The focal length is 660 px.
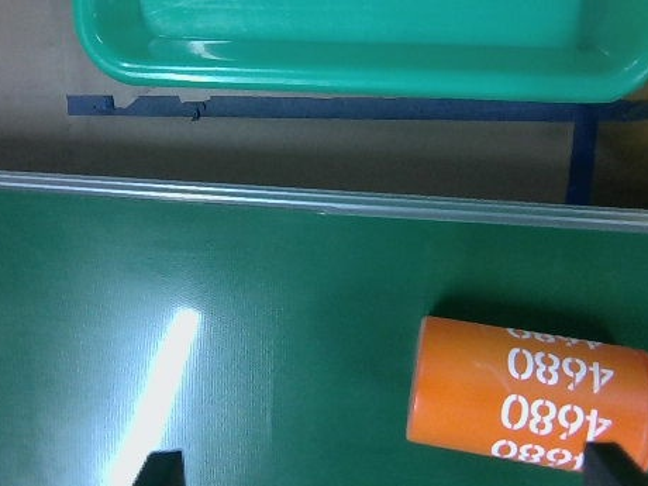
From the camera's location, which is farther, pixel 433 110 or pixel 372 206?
pixel 433 110

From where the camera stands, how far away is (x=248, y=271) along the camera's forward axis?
0.260 m

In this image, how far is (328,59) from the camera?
283 millimetres

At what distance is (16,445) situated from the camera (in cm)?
30.6

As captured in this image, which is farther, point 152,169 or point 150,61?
point 152,169

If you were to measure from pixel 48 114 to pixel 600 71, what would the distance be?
26.1 centimetres

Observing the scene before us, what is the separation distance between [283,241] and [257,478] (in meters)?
0.109

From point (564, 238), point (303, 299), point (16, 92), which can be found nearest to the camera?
point (564, 238)

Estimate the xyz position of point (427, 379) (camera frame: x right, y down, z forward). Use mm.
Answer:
(35, 47, 225)

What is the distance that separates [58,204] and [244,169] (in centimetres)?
9.1

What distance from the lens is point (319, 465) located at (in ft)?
0.921

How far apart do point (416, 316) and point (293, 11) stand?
0.147 metres

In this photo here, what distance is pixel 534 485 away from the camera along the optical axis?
26.6 centimetres

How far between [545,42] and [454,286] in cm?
11.7

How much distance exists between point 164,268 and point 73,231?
0.132 ft

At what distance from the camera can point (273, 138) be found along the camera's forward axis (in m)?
0.315

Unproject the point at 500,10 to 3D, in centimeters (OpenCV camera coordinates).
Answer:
(7.6, -10.0, 27.8)

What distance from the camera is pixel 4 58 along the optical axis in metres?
0.327

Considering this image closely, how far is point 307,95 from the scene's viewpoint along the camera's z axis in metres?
0.305

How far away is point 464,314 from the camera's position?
250mm

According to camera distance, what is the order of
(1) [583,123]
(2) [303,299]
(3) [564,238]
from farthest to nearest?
1. (1) [583,123]
2. (2) [303,299]
3. (3) [564,238]

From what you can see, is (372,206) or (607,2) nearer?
(372,206)

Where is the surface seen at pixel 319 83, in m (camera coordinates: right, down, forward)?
(-0.002, -0.068, 0.277)
